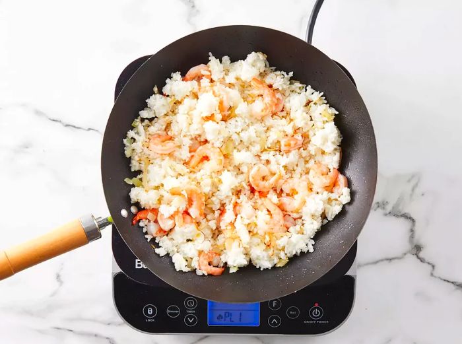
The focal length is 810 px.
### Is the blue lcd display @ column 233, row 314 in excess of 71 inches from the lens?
No.

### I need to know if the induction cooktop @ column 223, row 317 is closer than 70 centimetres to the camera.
No.

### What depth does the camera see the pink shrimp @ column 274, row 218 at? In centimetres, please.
Around 97.3 centimetres.

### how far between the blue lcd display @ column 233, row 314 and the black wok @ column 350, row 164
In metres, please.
Around 0.242 metres.

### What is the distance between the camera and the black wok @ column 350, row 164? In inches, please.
Around 39.1 inches.

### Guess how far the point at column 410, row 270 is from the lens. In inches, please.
Around 43.5 inches.

